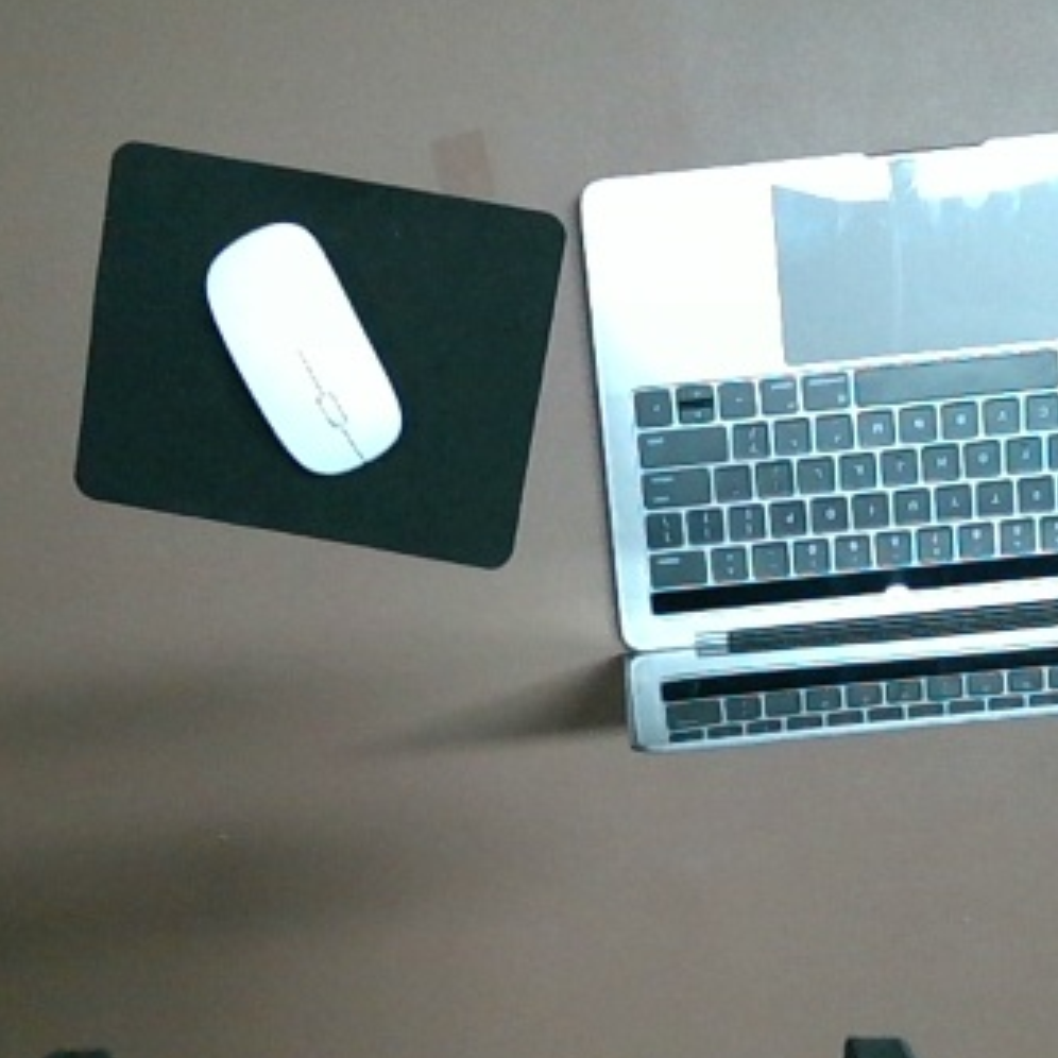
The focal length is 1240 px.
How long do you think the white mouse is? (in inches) Around 4.3 in
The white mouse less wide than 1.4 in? No
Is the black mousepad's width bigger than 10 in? No
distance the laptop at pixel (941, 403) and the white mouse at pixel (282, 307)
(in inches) Around 11.6 in
